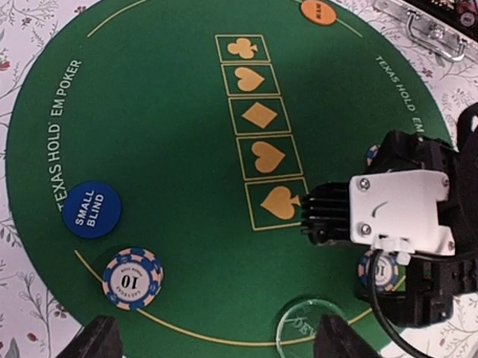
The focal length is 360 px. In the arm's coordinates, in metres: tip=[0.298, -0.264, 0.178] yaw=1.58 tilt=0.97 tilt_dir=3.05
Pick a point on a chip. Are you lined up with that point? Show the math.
Chip: pixel (134, 273)
Spot straight below the gripper: (185, 335)
Error right in the image ≈ -0.039 m
Error up in the image ≈ 0.043 m
Image right, in the arm's axes = (cos(yaw), sin(yaw)) = (cos(1.58), sin(1.58)) = (-0.009, 1.000)
Image up, in the arm's axes = (-sin(yaw), cos(yaw)) = (-1.000, -0.009)
Move = error right · image right + error up · image up = -0.039 · (-0.009, 1.000) + 0.043 · (-1.000, -0.009) = (-0.043, -0.039) m
Target = tip + move = (0.298, -0.264) + (-0.043, -0.039) = (0.255, -0.303) m
Distance to move = √((-0.043)² + (-0.039)²) = 0.058 m
Lined up (within 0.02 m)? 0.058 ≥ 0.02, so no
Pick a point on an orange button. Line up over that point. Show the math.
Orange button: pixel (319, 12)
Spot straight below the gripper: (185, 335)
Error right in the image ≈ 0.157 m
Error up in the image ≈ 0.375 m
Image right, in the arm's axes = (cos(yaw), sin(yaw)) = (cos(1.58), sin(1.58)) = (-0.009, 1.000)
Image up, in the arm's axes = (-sin(yaw), cos(yaw)) = (-1.000, -0.009)
Move = error right · image right + error up · image up = 0.157 · (-0.009, 1.000) + 0.375 · (-1.000, -0.009) = (-0.376, 0.154) m
Target = tip + move = (0.298, -0.264) + (-0.376, 0.154) = (-0.078, -0.110) m
Distance to move = √((-0.376)² + 0.154²) = 0.406 m
Lined up before moving (within 0.02 m)? 0.406 ≥ 0.02, so no
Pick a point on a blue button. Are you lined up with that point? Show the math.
Blue button: pixel (92, 205)
Spot straight below the gripper: (185, 335)
Error right in the image ≈ -0.079 m
Error up in the image ≈ 0.099 m
Image right, in the arm's axes = (cos(yaw), sin(yaw)) = (cos(1.58), sin(1.58)) = (-0.009, 1.000)
Image up, in the arm's axes = (-sin(yaw), cos(yaw)) = (-1.000, -0.009)
Move = error right · image right + error up · image up = -0.079 · (-0.009, 1.000) + 0.099 · (-1.000, -0.009) = (-0.098, -0.080) m
Target = tip + move = (0.298, -0.264) + (-0.098, -0.080) = (0.200, -0.344) m
Distance to move = √((-0.098)² + (-0.080)²) = 0.127 m
Lined up (within 0.02 m)? 0.127 ≥ 0.02, so no
